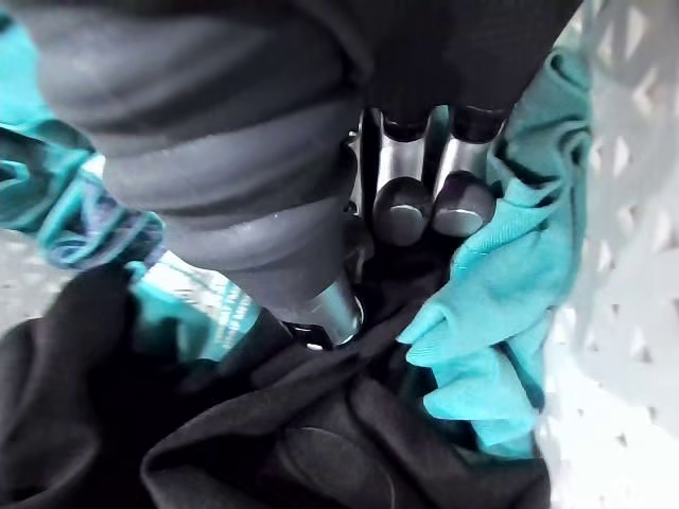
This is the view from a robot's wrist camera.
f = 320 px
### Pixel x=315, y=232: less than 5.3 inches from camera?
Yep.

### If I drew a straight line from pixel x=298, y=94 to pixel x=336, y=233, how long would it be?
1.1 inches.

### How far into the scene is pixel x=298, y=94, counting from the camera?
1.5 inches.

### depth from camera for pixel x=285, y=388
4.0 inches.

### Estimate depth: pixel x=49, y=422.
3.2 inches.

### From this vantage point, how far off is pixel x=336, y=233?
2.4 inches.

